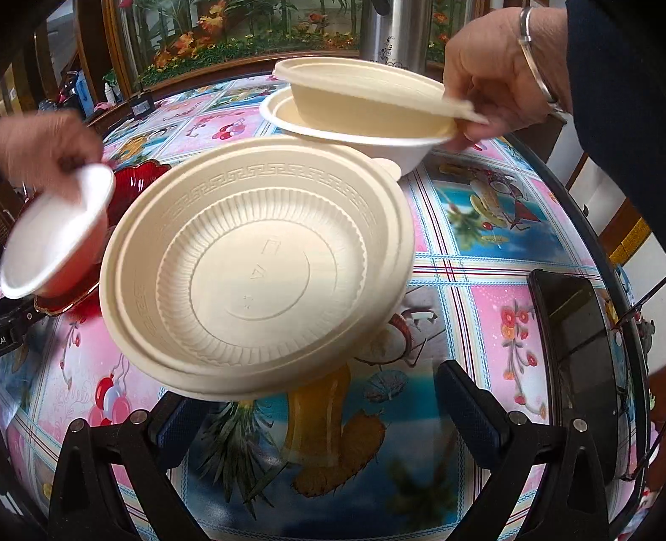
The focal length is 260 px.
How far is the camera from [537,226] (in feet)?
0.574

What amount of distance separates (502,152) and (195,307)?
358mm

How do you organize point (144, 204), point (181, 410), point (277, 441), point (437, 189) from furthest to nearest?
point (437, 189) → point (144, 204) → point (277, 441) → point (181, 410)

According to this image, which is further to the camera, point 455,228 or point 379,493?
point 455,228

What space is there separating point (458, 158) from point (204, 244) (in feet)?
0.803

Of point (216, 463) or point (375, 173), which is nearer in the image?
point (216, 463)

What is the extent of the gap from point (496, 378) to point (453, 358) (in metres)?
0.028

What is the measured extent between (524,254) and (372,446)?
16.7 centimetres

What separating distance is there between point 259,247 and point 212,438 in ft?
0.323

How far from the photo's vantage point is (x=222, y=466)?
0.265 feet

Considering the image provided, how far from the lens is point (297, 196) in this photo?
13.7 cm

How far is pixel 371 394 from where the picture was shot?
10.4 cm

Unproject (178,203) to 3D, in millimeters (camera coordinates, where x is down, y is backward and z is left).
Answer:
(-40, -126, 87)

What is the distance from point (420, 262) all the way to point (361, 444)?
104 millimetres

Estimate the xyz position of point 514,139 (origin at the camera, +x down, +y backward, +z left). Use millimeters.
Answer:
(-205, -287, -277)

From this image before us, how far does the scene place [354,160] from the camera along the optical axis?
128 millimetres

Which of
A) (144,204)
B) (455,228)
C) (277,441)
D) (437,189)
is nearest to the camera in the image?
(277,441)

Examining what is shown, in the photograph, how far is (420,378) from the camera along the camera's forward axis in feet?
0.354

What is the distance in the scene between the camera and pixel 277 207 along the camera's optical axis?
0.139 m

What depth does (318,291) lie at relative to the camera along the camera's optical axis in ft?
0.406

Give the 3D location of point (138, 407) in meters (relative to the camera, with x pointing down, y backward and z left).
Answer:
(0.069, -0.091, 0.101)

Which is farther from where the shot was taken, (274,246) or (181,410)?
(274,246)

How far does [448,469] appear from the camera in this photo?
81mm
